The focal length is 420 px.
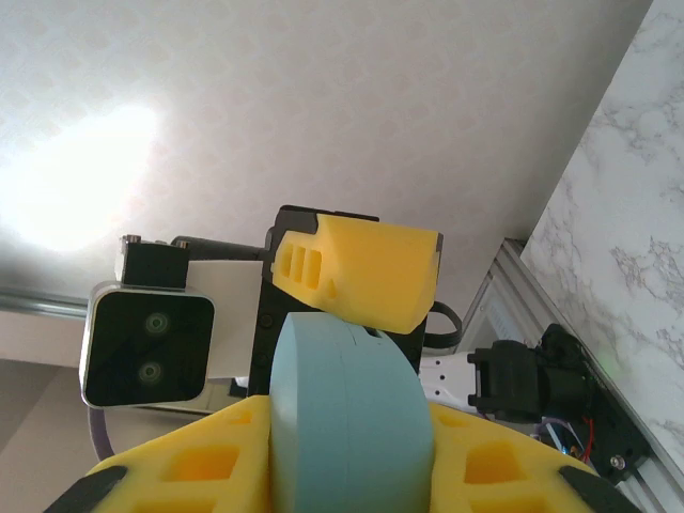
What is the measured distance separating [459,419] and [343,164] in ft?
1.988

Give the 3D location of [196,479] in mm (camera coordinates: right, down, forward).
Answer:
(-21, 31, 60)

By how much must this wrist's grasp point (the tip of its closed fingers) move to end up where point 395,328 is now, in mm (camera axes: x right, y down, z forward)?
(12, -20, 5)

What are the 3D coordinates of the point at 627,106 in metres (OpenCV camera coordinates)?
(0.357, -0.192, 0.523)

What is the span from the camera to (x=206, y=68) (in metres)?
0.572

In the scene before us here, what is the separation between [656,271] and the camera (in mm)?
445

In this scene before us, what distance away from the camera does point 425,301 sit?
4.25 inches

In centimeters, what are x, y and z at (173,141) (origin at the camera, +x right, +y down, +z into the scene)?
(-25.0, -17.5, 62.2)

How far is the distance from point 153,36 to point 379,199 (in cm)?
39.3

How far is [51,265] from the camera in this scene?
0.724m

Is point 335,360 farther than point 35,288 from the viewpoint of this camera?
No

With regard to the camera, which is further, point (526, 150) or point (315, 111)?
point (526, 150)

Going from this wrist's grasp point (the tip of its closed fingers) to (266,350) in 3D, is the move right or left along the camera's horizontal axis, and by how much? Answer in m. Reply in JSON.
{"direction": "left", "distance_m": 0.031}

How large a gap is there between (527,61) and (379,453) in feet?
2.201

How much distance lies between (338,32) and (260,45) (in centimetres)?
10.6

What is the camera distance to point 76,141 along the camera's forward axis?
61.5 centimetres

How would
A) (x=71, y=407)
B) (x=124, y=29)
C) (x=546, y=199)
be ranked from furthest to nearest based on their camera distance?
(x=71, y=407)
(x=546, y=199)
(x=124, y=29)

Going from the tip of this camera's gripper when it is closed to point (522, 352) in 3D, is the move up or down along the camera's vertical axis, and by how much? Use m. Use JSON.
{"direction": "down", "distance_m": 0.070}

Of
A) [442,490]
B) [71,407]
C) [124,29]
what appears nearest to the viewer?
[442,490]

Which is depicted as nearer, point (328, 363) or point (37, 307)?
point (328, 363)

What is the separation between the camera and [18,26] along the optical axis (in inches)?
21.11

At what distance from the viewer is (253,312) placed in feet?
0.586

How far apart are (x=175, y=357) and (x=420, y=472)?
0.367ft

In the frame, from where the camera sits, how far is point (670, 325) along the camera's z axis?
1.375ft

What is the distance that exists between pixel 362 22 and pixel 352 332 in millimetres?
574

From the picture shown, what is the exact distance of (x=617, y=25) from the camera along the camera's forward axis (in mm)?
582

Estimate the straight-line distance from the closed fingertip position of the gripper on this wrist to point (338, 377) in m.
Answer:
0.024
